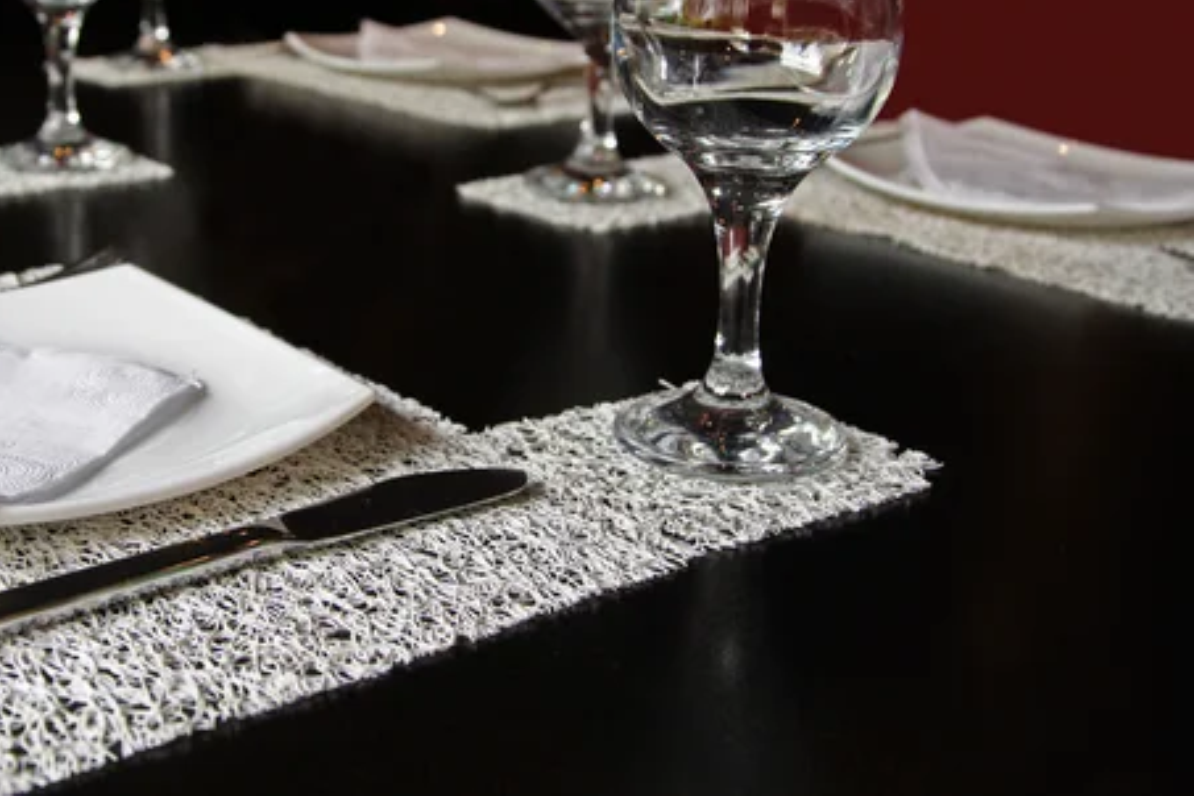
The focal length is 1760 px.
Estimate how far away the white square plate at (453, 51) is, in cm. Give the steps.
Edge pixels: (290, 51), (584, 53)
True span ≈ 25.3 cm
Span in the image = √((584 - 290)² + (53 - 51)²) = 294 px
Distance = focal length × true span / span in the image = 1760 × 25.3 / 294 = 151.5 cm
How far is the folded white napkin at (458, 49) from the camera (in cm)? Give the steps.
Edge pixels: (356, 43), (587, 60)
True span ≈ 20.6 cm
Span in the image = √((587 - 356)² + (60 - 43)²) = 232 px
Distance = focal length × true span / span in the image = 1760 × 20.6 / 232 = 156.3 cm
